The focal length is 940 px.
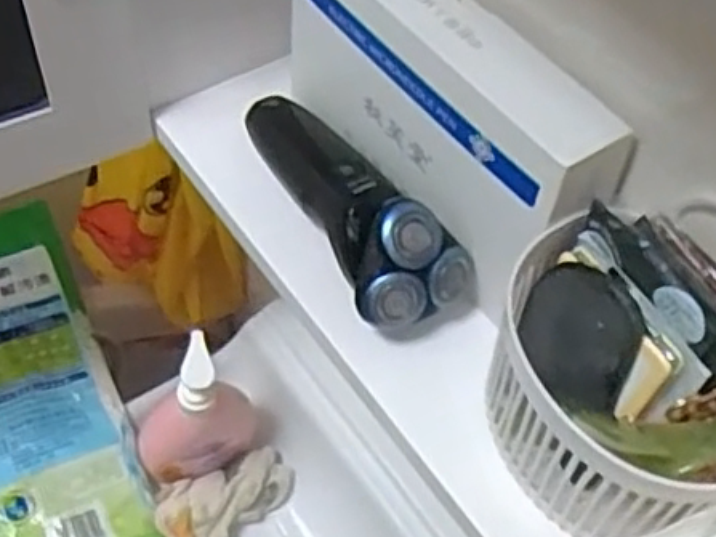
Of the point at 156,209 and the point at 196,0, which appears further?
the point at 156,209

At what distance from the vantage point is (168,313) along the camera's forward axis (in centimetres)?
87.3

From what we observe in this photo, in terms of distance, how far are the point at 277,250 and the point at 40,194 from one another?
428mm

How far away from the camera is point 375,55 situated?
0.425m

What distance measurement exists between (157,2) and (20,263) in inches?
15.60

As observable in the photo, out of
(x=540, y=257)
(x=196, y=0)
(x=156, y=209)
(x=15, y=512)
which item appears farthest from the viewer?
(x=156, y=209)

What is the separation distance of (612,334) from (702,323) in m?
0.032

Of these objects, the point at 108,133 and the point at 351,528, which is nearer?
the point at 108,133

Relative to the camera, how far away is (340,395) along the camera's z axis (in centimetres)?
75.8

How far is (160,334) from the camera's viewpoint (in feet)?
2.925

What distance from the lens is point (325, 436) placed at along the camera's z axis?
75.9 cm

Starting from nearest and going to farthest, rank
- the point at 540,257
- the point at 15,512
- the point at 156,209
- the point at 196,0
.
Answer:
1. the point at 540,257
2. the point at 196,0
3. the point at 15,512
4. the point at 156,209

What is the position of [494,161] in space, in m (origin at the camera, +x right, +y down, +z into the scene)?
(0.057, -0.045, 0.388)

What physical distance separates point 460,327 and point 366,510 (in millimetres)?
338

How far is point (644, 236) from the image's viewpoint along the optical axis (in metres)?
0.356

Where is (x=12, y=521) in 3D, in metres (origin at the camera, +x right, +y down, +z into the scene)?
(-0.248, 0.181, 0.684)

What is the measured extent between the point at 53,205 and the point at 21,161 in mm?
363

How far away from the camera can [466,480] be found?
420 mm

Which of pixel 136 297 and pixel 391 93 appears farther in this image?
pixel 136 297

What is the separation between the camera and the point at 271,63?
1.768ft

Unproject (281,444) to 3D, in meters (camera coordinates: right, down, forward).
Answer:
(-0.062, 0.142, 0.767)

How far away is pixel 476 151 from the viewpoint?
1.293 feet

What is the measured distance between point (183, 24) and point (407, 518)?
422 mm
